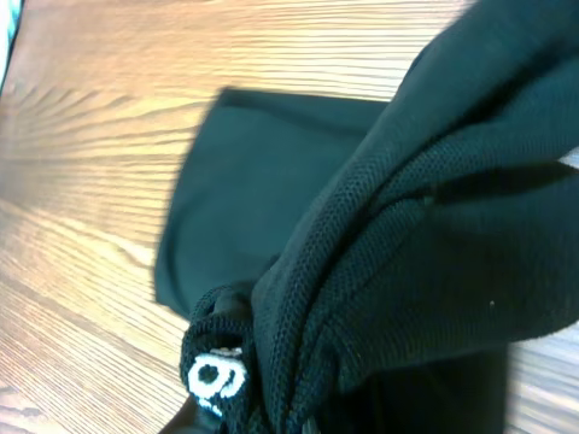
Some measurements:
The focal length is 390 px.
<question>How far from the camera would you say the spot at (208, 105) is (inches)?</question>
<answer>Looks like 11.5 inches.</answer>
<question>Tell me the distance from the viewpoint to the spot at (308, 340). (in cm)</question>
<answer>The spot at (308, 340) sits about 9.3 centimeters away.</answer>
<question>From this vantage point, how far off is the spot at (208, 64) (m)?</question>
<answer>The spot at (208, 64) sits about 0.296 meters away.</answer>
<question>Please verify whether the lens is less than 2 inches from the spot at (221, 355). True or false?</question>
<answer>False</answer>
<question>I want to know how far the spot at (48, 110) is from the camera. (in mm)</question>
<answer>Roughly 373 millimeters from the viewpoint.</answer>
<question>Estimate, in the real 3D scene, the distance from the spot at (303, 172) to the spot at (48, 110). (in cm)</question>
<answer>I'd say 28.8 centimeters.</answer>
